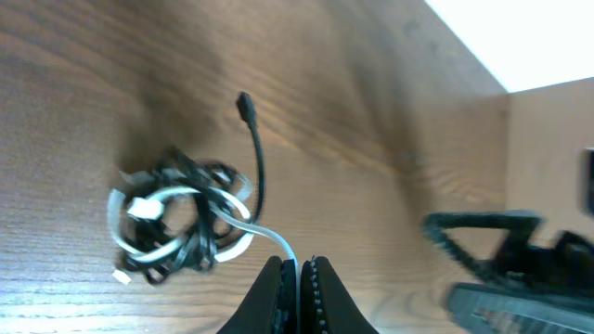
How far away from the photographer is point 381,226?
0.46m

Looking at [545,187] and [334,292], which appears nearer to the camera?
[334,292]

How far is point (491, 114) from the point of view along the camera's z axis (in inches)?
30.90

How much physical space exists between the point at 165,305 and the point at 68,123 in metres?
0.17

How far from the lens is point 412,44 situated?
53.2 centimetres

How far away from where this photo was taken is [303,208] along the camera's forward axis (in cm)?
36.0

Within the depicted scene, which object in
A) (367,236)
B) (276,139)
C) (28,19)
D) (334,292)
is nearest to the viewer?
(334,292)

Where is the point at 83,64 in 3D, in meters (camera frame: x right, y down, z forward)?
(-0.162, -0.077, 0.224)

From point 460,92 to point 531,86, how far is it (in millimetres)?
344

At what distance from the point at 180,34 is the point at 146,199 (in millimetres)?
150

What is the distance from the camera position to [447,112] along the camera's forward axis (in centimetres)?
61.5

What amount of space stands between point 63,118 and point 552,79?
103.4 cm

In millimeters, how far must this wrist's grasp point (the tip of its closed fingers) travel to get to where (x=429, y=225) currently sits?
177

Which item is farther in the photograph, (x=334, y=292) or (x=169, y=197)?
(x=169, y=197)

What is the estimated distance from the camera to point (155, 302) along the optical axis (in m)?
0.25

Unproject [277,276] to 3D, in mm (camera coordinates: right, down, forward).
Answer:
(-5, 28, 78)

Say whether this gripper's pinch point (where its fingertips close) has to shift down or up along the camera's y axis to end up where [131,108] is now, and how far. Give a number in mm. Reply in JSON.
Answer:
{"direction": "up", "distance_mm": 82}

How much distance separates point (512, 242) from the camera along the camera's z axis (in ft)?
0.76

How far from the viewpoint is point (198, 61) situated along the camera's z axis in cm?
28.0

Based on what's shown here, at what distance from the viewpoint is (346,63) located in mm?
416

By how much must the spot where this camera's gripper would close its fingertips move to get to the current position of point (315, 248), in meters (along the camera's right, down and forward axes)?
(0.021, 0.066, 0.276)

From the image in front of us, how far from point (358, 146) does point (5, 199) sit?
36.7 cm

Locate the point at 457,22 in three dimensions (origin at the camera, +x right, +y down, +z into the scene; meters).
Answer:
(0.329, -0.302, 0.622)

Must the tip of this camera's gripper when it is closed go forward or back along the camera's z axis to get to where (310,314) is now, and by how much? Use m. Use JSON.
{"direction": "back", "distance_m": 0.022}

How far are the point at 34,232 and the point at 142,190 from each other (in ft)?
0.23

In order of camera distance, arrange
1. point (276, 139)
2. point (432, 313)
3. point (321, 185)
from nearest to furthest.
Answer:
1. point (276, 139)
2. point (321, 185)
3. point (432, 313)

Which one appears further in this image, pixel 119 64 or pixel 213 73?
pixel 213 73
